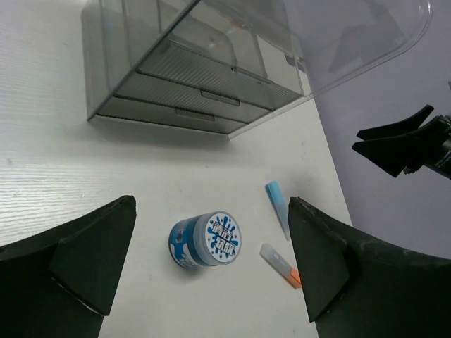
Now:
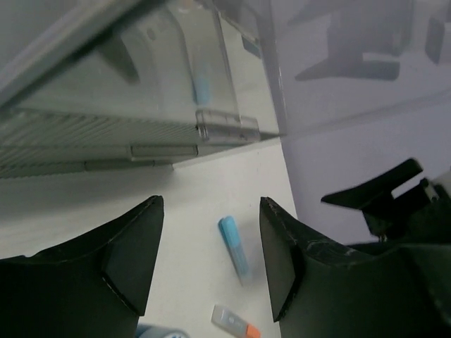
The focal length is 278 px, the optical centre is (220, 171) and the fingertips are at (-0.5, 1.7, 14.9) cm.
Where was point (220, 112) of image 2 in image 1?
[248, 72]
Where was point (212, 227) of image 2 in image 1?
[260, 187]
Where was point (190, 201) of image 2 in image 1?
[243, 165]
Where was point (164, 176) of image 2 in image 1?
[222, 143]
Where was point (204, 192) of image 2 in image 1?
[254, 159]
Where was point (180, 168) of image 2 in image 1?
[234, 138]
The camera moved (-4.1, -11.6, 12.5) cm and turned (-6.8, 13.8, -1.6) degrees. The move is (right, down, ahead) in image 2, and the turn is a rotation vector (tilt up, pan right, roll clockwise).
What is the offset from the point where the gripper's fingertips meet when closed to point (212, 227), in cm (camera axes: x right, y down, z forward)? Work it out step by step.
Same point in image 1: (260, 187)
Lens distortion: small
With the camera's turn undone = (260, 187) rotated by (6.8, -13.8, 1.6) degrees = (193, 154)
Shift in y = 154 − 227 = -73 px
Pixels from centre = 154 − 171 = -17 px
Depth = (focal length × move down − pixels from centre × move ahead) / shift = (278 × (-11.6) − (-17) × 12.5) / (-73) = (-3224.8 − (-212.5)) / (-73) = -3012.3 / (-73) = 41.3 cm
Right of the camera = (x − centre x) × depth / focal length = (212 − 220) × 41.3 / 278 = -1.2 cm
Down from the camera = (y − centre y) × depth / focal length = (227 − 171) × 41.3 / 278 = 8.3 cm
Offset = (right, down, depth) − fingertips = (-1.2, 8.3, 41.3) − (-0.5, 1.7, 14.9) = (-0.7, 6.6, 26.4) cm
If I closed now, would that point be between the fingertips? no
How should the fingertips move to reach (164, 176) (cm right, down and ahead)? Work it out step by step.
Same point in image 1: (222, 143)
Lens distortion: small
With the camera's turn undone = (222, 143) rotated by (6.8, -13.8, 1.6) degrees = (154, 107)
Shift in y = 107 − 176 = -69 px
Pixels from centre = 107 − 171 = -64 px
Depth = (focal length × move down − pixels from centre × move ahead) / shift = (278 × (-11.6) − (-64) × 12.5) / (-69) = (-3224.8 − (-800)) / (-69) = -2424.8 / (-69) = 35.1 cm
Right of the camera = (x − centre x) × depth / focal length = (164 − 220) × 35.1 / 278 = -7.1 cm
Down from the camera = (y − centre y) × depth / focal length = (176 − 171) × 35.1 / 278 = 0.6 cm
Offset = (right, down, depth) − fingertips = (-7.1, 0.6, 35.1) − (-0.5, 1.7, 14.9) = (-6.6, -1.1, 20.2) cm
If I closed now, would that point be between the fingertips? no
